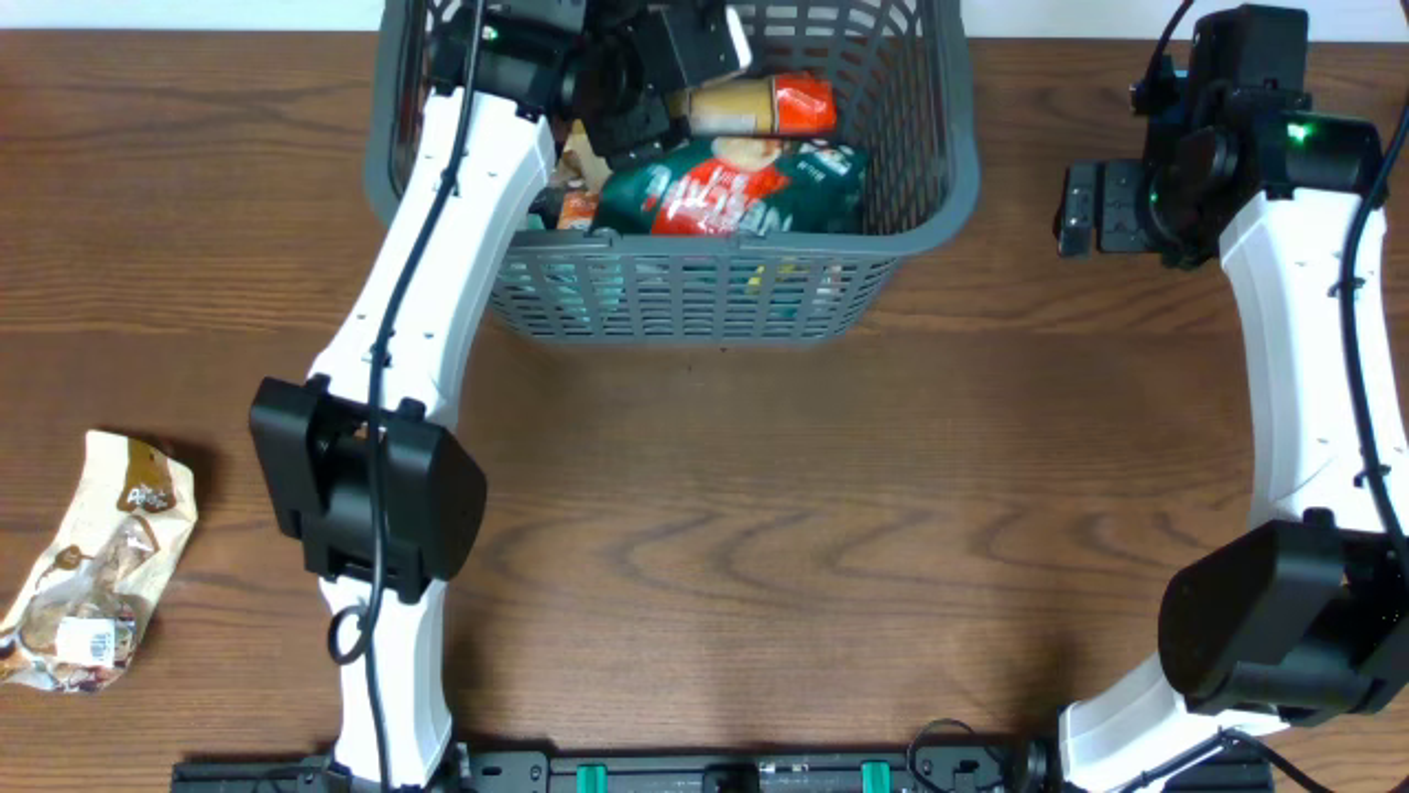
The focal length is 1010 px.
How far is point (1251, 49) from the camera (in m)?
0.570
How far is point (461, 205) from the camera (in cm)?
50.9
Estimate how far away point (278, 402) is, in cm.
47.4
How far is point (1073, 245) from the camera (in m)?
0.732
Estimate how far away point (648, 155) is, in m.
0.734
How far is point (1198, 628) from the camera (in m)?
0.488
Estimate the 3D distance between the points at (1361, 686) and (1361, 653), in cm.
1.6
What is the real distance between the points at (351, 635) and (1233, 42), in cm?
61.6
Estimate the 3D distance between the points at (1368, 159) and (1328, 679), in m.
0.260
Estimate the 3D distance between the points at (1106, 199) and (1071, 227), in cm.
3.4
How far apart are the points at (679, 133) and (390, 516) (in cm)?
36.7
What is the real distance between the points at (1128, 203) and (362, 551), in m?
0.550
